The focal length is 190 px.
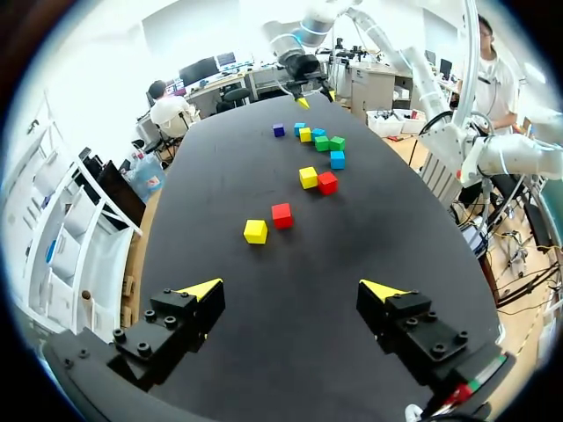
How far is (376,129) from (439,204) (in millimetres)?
1761

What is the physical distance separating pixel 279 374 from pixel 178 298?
0.705 feet

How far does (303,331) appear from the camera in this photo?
0.722 ft

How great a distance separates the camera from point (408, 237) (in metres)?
0.281

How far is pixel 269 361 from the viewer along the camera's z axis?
0.643 feet

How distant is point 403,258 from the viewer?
26.2 cm

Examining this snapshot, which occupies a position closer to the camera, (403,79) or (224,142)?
(224,142)

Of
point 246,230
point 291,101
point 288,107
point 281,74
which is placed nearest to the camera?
point 246,230

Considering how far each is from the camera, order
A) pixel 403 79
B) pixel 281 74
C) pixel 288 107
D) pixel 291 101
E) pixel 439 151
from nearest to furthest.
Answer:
pixel 439 151 < pixel 288 107 < pixel 291 101 < pixel 403 79 < pixel 281 74

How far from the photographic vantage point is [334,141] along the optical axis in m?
0.431

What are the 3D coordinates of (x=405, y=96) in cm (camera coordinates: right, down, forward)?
(147.2, -152.8, 166.6)

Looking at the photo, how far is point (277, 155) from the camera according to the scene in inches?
18.68

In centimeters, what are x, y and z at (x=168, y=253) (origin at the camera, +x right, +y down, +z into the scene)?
(-25.7, 8.1, 32.6)

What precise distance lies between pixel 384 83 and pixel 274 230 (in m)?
2.217

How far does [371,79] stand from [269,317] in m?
2.238

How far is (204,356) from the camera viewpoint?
0.201 m

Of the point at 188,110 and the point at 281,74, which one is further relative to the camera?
the point at 281,74

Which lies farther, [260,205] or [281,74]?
[281,74]

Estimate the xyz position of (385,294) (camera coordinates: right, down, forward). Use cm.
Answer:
(5.0, 4.1, 8.1)

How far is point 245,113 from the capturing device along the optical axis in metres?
0.717

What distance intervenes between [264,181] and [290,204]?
0.097 metres

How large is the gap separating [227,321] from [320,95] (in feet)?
3.102

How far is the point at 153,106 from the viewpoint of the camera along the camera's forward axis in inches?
53.47
